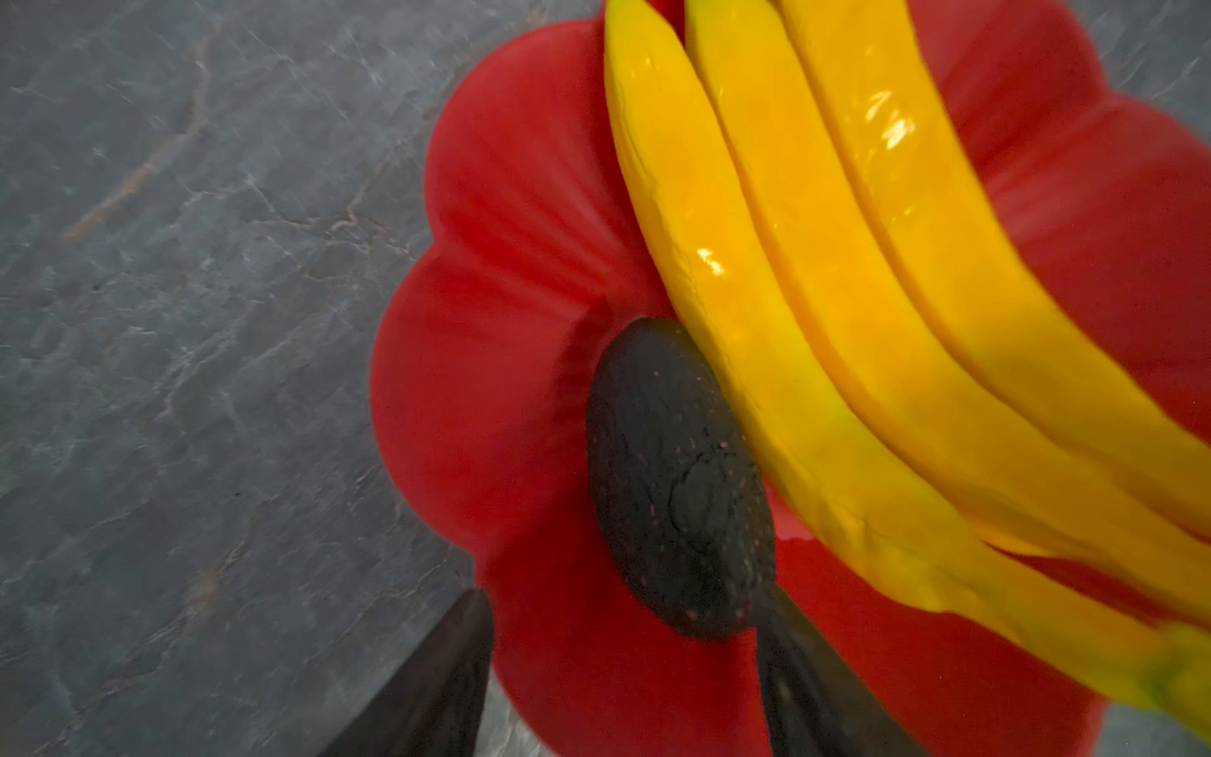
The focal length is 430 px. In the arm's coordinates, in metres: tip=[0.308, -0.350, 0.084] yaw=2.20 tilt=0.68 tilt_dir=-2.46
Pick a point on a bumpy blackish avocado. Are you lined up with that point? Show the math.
Bumpy blackish avocado: at (675, 478)
Where the gripper would land if lowered straight down: (610, 576)
Gap right in the picture ≈ 0.018 m
Gap up in the picture ≈ 0.029 m
Picture right, in the arm's axes = (cos(yaw), sin(yaw)) = (cos(2.20), sin(2.20)) = (-0.589, 0.808)
Picture up, in the arm's axes = (-sin(yaw), cos(yaw)) = (-0.808, -0.589)
Move = gap right · picture right + gap up · picture up = 0.018 · (-0.589, 0.808) + 0.029 · (-0.808, -0.589) = (-0.034, -0.003) m
New position = tip + move = (0.308, -0.350) + (-0.034, -0.003) = (0.274, -0.353) m
Distance to move = √((-0.034)² + (-0.003)²) = 0.034 m
Lined up (within 0.02 m)? 0.034 ≥ 0.02, so no
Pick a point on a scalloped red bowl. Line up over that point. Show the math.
Scalloped red bowl: at (499, 262)
Where the gripper would land if lowered straight down: (610, 576)
Gap right in the picture ≈ -0.038 m
Gap up in the picture ≈ 0.096 m
Picture right, in the arm's axes = (cos(yaw), sin(yaw)) = (cos(2.20), sin(2.20)) = (-0.589, 0.808)
Picture up, in the arm's axes = (-sin(yaw), cos(yaw)) = (-0.808, -0.589)
Move = gap right · picture right + gap up · picture up = -0.038 · (-0.589, 0.808) + 0.096 · (-0.808, -0.589) = (-0.055, -0.087) m
New position = tip + move = (0.308, -0.350) + (-0.055, -0.087) = (0.253, -0.437) m
Distance to move = √((-0.055)² + (-0.087)²) = 0.103 m
Lined up already (within 0.02 m)? 0.103 ≥ 0.02, so no
